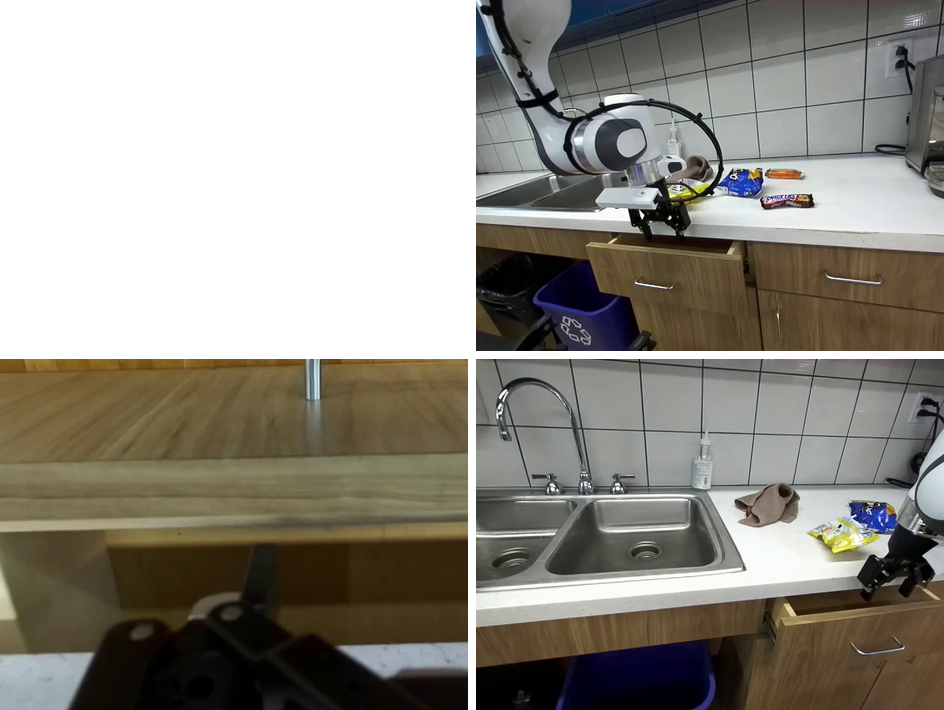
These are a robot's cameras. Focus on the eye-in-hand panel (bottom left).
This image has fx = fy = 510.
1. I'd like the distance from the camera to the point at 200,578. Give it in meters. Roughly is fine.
0.31 m
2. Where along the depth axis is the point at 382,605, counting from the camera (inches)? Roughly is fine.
12 in
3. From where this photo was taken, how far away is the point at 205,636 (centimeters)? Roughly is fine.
12 cm
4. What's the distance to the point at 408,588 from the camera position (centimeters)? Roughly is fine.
30 cm
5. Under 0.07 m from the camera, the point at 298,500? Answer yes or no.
No
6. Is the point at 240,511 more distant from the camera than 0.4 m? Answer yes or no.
No
